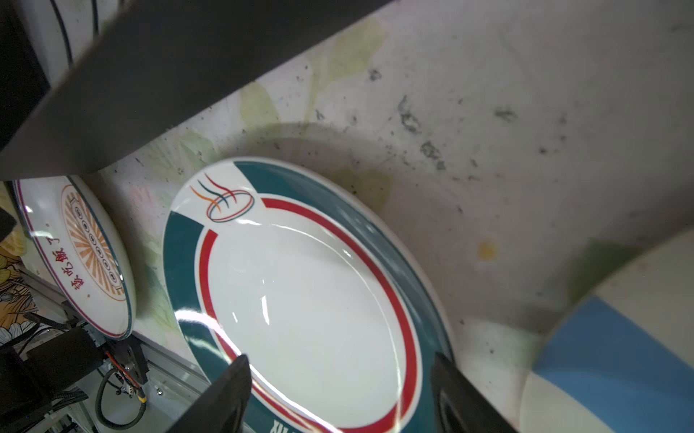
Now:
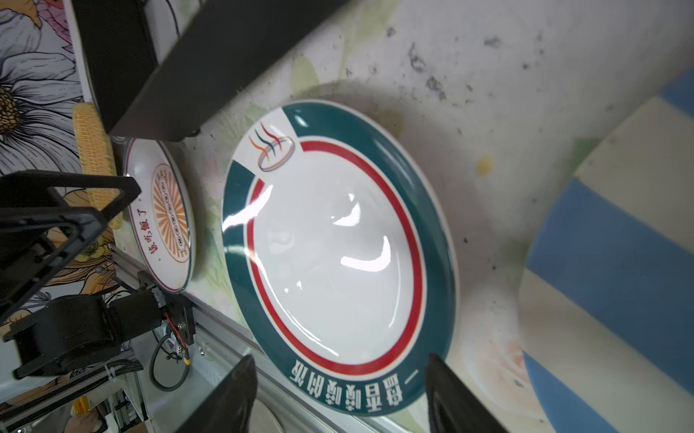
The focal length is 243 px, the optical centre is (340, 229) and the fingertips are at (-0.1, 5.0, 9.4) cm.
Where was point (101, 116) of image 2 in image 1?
out of view
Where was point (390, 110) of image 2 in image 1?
[375, 171]
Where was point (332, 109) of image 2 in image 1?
[299, 176]
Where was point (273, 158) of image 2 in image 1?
[226, 209]
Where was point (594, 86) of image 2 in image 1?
[619, 189]
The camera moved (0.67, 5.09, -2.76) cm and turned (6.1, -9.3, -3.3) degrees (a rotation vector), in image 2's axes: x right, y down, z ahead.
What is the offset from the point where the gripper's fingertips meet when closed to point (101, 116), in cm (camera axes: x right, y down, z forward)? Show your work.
Same point in image 1: out of view, so can't triangulate
Estimated depth ≈ 19.9 cm
Right of the camera ≈ -19.5 cm
Down from the camera ≈ -8.8 cm
Offset = (right, down, depth) - fingertips = (-19.5, -8.8, 19.9) - (-0.1, 5.0, 9.4) = (-19.4, -13.8, 10.5) cm
Between the fingers? no
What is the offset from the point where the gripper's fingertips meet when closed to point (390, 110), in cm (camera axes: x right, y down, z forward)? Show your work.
Same point in image 1: (375, 171)
Lens distortion: small
Corrected for the turn = (375, 171) rotated by (-6.1, 9.3, 3.3) degrees = (418, 199)
Parallax in y = 199 - 110 = 89 px
Pixels from centre = 199 - 229 = -30 px
Depth = (focal length × move down - pixels from centre × move ahead) / parallax = (243 × 5.09 - (-30) × (-2.76)) / 89 = (1236.87 - 82.8) / 89 = 1154.07 / 89 = 13.0 cm
Right of the camera ≈ 2.7 cm
Down from the camera ≈ -6.0 cm
Offset = (right, down, depth) - fingertips = (2.7, -6.0, 13.0) - (-0.1, 5.0, 9.4) = (2.8, -11.0, 3.6) cm
Between the fingers? no
